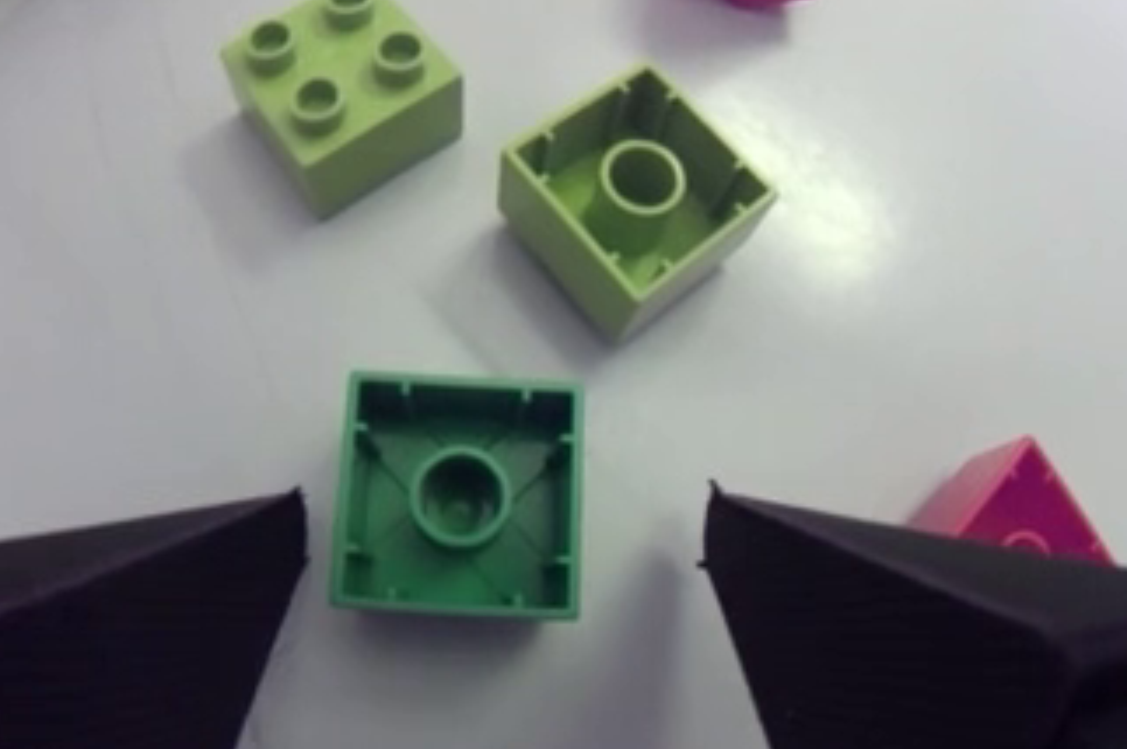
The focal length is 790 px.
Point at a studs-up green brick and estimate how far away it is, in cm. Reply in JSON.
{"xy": [344, 82], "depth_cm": 12.7}
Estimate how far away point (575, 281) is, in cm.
12.6
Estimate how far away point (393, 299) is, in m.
0.13
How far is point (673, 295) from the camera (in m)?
0.13
